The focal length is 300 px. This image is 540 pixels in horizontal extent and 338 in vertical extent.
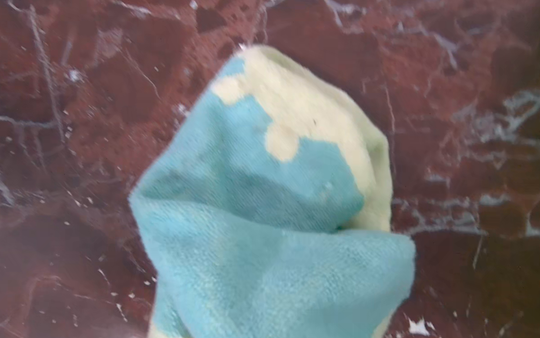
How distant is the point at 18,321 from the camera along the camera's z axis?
21.8cm

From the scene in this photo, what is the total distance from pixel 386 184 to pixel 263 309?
12.8 centimetres

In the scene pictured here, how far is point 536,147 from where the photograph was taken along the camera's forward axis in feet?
0.699

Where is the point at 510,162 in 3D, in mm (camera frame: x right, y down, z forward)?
(159, -3, 212)

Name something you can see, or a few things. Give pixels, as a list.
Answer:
- crumpled yellow towel [269, 238]

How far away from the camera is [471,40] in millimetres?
239

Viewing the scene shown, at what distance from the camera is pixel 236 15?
0.269 meters

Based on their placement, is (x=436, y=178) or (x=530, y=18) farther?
(x=530, y=18)

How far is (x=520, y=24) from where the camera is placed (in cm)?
23.8

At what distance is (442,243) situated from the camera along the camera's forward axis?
0.665ft

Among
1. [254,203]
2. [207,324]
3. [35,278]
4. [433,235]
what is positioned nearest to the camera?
[207,324]

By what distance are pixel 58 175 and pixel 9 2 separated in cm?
18.5

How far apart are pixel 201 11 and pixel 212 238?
220mm

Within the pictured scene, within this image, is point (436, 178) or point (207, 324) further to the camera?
point (436, 178)

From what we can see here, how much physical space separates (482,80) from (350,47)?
0.094 meters

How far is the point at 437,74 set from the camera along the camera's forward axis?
23.5cm

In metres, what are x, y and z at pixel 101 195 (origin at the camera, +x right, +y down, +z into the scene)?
(-0.137, 0.021, 0.239)

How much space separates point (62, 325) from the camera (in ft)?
0.702
